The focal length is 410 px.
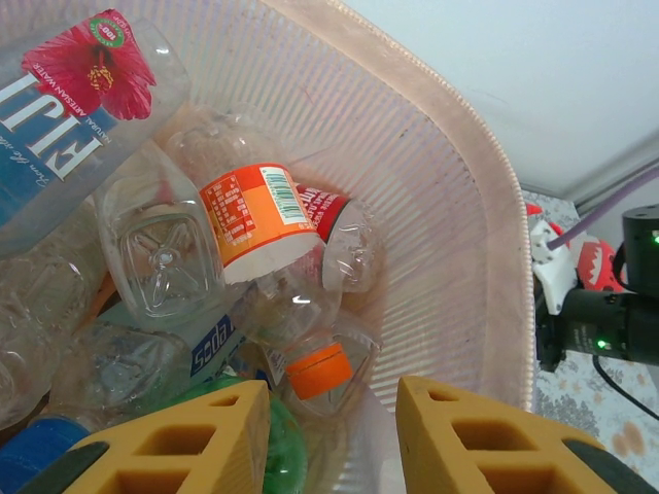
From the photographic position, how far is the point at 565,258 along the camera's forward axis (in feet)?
1.232

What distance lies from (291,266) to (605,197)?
2.868 ft

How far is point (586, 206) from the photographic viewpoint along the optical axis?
871 mm

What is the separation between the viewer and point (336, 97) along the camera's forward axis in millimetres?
246

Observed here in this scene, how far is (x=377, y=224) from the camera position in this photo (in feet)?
0.897

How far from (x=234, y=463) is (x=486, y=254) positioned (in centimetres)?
16.0

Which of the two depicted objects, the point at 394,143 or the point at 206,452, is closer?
the point at 206,452

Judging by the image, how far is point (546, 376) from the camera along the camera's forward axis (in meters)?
0.583

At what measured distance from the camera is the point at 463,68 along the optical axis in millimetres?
579

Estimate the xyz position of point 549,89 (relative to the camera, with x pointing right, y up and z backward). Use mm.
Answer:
(354, 250, -634)

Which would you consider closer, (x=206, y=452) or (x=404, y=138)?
(x=206, y=452)

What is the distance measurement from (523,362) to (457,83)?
0.552 meters

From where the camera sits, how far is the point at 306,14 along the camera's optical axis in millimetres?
214

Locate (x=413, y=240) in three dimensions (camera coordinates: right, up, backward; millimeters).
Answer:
(51, 4, -236)

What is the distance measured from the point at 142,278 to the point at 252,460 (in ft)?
0.406

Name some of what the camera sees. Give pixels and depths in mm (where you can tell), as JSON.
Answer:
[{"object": "orange label", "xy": [253, 221], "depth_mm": 195}, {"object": "red flower label", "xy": [72, 113], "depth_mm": 147}, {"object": "orange-capped clear bottle", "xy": [317, 371]}]

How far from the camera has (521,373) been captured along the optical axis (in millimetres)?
146

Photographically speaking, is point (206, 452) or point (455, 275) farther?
point (455, 275)
